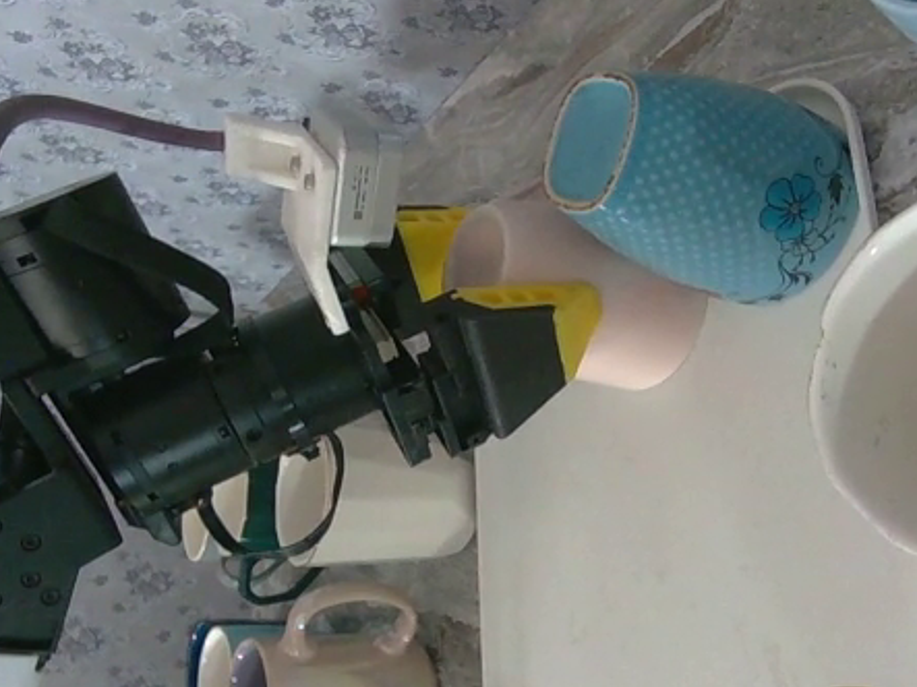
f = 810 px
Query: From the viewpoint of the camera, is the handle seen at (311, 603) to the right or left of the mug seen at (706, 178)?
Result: left
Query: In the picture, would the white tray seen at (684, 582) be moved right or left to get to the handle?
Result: left
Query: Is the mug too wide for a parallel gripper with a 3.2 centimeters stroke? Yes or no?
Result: yes
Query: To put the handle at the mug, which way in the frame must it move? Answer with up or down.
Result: up
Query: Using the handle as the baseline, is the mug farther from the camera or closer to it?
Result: closer
